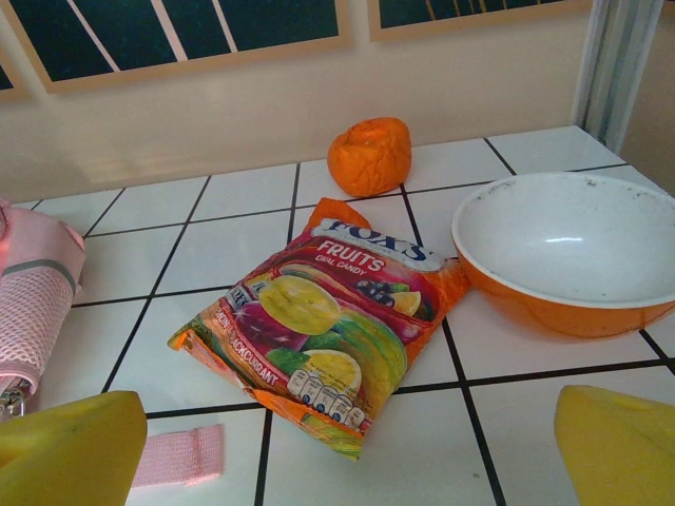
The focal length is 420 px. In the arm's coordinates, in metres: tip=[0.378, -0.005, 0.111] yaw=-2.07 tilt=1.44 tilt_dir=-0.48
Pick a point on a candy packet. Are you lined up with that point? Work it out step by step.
Candy packet: pixel (322, 322)
Going straight down, the gripper lands: below the picture
Error right in the picture ~ -0.019 m
Error up in the picture ~ 0.100 m
Picture right, in the arm's axes = (cos(yaw), sin(yaw)) = (cos(-2.07), sin(-2.07)) = (-0.479, -0.878)
Picture up, in the arm's axes = (-sin(yaw), cos(yaw)) = (0.878, -0.479)
Move = error right * picture right + error up * picture up = -0.019 * (-0.479, -0.878) + 0.100 * (0.878, -0.479) = (0.097, -0.031) m
Goal = tip + move = (0.378, -0.005) + (0.097, -0.031) = (0.475, -0.036) m
Length of the move = sqrt(0.097**2 + (-0.031)**2) = 0.102 m
Lined up (within 0.02 m)? 0.102 >= 0.02, so no
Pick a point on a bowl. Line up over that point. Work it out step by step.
Bowl: pixel (564, 248)
Going straight down, the gripper lands: below the picture
Error right in the picture ~ 0.127 m
Error up in the picture ~ 0.154 m
Picture right, in the arm's axes = (cos(yaw), sin(yaw)) = (cos(-2.07), sin(-2.07)) = (-0.479, -0.878)
Picture up, in the arm's axes = (-sin(yaw), cos(yaw)) = (0.878, -0.479)
Move = error right * picture right + error up * picture up = 0.127 * (-0.479, -0.878) + 0.154 * (0.878, -0.479) = (0.074, -0.185) m
Goal = tip + move = (0.378, -0.005) + (0.074, -0.185) = (0.452, -0.190) m
Length of the move = sqrt(0.074**2 + (-0.185)**2) = 0.199 m
Already lined up (within 0.02 m)? 0.199 >= 0.02, so no
